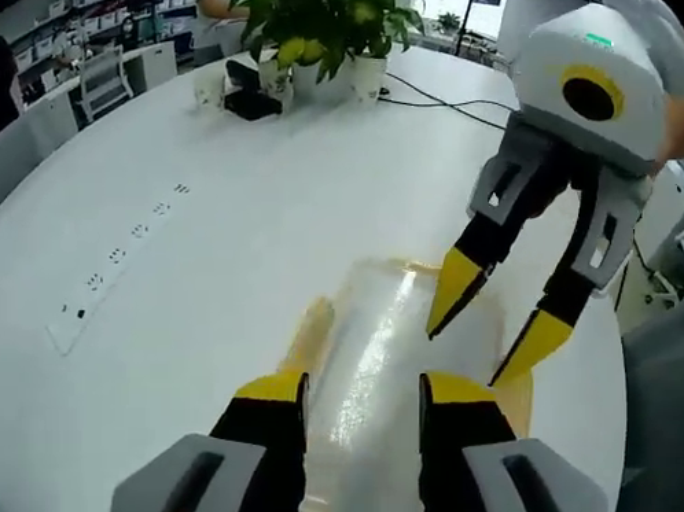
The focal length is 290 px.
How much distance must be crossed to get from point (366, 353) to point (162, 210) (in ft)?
0.953

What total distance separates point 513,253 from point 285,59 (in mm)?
440

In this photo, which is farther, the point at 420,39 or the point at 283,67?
the point at 420,39

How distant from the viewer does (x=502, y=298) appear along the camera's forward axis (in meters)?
0.260

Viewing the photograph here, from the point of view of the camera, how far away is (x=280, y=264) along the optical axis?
0.273 metres

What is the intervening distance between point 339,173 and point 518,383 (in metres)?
0.322

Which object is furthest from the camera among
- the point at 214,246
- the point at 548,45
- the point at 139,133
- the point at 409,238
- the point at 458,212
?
the point at 139,133

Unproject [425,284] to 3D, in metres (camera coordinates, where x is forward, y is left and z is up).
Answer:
(0.268, -0.078, -0.028)

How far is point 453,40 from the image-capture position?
2.252 meters

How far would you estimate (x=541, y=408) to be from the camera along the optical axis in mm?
184

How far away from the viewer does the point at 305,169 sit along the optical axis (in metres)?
0.377

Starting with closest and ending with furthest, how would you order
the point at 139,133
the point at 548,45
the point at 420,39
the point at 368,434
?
the point at 548,45, the point at 368,434, the point at 139,133, the point at 420,39

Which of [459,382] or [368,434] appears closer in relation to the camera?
[459,382]

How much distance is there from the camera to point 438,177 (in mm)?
389

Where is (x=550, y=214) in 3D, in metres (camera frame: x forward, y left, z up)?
(0.359, -0.317, 0.060)

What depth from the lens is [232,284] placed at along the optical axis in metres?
0.254

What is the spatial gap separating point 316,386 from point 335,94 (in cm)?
53.1

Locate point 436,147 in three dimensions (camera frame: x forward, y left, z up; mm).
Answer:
(448, -157, 183)

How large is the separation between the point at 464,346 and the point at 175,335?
25.0 cm

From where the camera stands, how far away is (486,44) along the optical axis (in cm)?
218.4

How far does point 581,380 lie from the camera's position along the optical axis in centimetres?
19.5

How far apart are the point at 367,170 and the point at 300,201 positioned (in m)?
0.110

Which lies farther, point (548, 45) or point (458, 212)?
point (458, 212)
